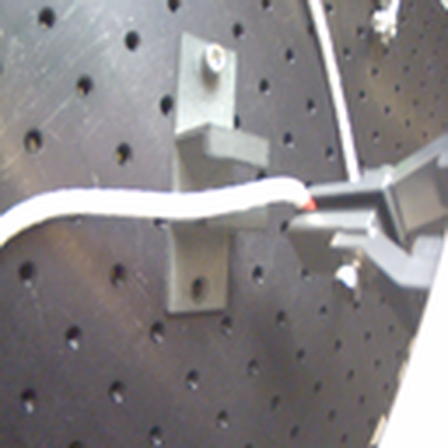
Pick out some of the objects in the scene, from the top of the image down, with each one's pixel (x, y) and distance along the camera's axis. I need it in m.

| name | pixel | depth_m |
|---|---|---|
| white cable | [386, 22] | 0.228 |
| silver screw | [215, 61] | 0.153 |
| gray metal bracket | [208, 141] | 0.126 |
| white cable | [351, 159] | 0.218 |
| white cable | [40, 208] | 0.112 |

